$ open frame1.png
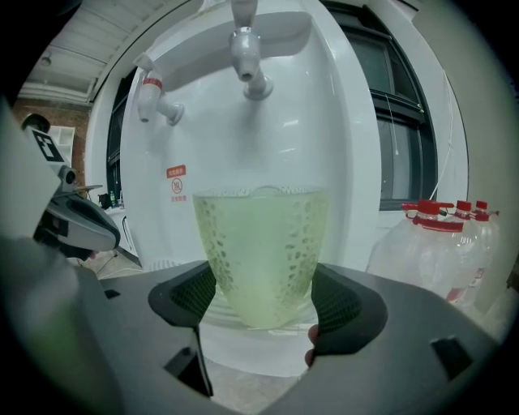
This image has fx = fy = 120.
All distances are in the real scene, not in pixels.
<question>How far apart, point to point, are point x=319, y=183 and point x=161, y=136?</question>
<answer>Approximately 20.5cm</answer>
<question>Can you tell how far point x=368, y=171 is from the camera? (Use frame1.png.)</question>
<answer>Approximately 7.1cm</answer>
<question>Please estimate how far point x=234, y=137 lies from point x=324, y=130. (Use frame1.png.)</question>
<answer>Approximately 8.7cm</answer>
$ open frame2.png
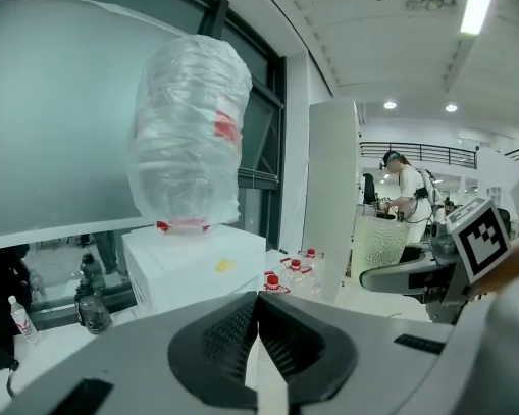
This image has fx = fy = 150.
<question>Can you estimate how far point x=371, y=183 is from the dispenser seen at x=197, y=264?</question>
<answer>Approximately 295.8cm</answer>
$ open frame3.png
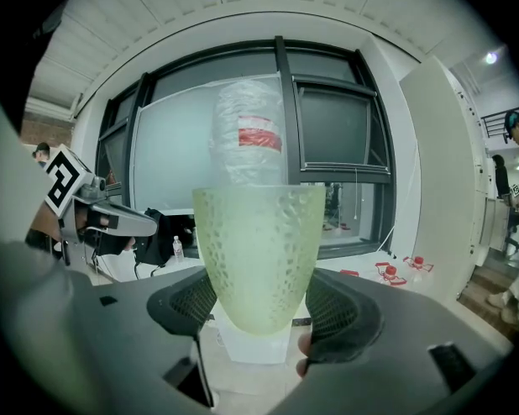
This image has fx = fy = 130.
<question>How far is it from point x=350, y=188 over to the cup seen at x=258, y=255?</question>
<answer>Approximately 139.6cm</answer>
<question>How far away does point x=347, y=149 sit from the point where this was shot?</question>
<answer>Approximately 97.5cm</answer>
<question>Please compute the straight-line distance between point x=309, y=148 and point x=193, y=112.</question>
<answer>Approximately 114.2cm</answer>
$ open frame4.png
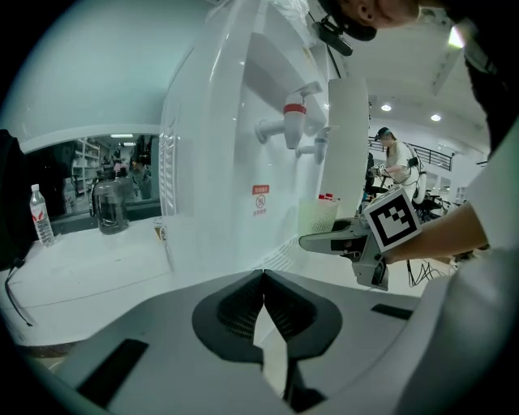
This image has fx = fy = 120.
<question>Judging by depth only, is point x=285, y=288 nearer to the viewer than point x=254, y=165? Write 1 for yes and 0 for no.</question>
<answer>1</answer>
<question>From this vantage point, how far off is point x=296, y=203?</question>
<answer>Approximately 26.3cm</answer>
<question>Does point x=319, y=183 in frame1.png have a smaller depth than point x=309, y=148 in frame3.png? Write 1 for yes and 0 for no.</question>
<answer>1</answer>
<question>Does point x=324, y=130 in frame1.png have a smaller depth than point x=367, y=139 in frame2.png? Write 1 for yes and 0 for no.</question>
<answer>1</answer>
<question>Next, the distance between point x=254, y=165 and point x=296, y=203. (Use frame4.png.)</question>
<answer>Approximately 15.3cm</answer>
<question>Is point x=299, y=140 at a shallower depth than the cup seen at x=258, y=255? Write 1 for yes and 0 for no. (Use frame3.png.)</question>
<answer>0</answer>
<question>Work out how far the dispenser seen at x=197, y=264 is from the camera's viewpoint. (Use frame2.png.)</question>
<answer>Approximately 23.9cm</answer>
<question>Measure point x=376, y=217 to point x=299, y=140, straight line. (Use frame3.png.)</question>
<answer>Approximately 107.8cm</answer>
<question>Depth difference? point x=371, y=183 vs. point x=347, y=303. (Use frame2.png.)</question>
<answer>Approximately 107.0cm</answer>
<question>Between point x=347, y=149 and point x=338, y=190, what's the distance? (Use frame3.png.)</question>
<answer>Approximately 40.4cm</answer>
